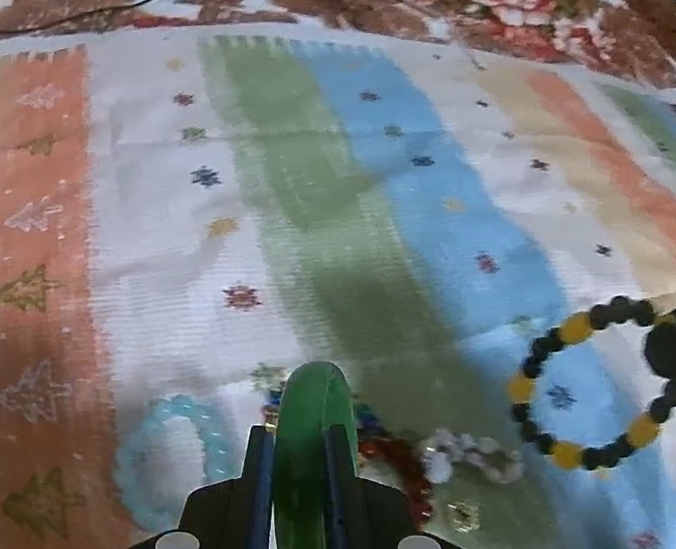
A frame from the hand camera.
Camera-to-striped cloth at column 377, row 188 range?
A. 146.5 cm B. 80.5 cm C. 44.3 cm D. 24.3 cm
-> C
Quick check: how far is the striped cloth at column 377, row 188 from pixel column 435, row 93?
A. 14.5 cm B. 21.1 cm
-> B
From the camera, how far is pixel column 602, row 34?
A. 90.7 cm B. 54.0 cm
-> A
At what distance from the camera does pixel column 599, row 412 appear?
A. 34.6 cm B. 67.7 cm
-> A
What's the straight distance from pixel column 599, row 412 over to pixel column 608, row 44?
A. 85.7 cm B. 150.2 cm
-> A
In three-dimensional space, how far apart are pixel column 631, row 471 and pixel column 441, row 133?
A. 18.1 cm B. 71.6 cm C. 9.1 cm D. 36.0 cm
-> D
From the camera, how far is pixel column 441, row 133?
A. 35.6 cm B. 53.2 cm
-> B
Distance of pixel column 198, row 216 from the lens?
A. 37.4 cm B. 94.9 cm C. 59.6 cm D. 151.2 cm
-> A
